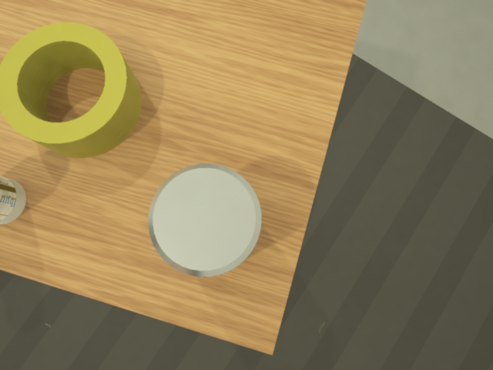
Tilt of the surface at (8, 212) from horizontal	89°
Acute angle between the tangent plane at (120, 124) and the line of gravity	0°
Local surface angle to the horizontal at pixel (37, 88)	90°
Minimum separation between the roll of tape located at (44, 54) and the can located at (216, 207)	8.9 centimetres
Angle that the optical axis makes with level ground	79°
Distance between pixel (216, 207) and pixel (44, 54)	23.2 centimetres
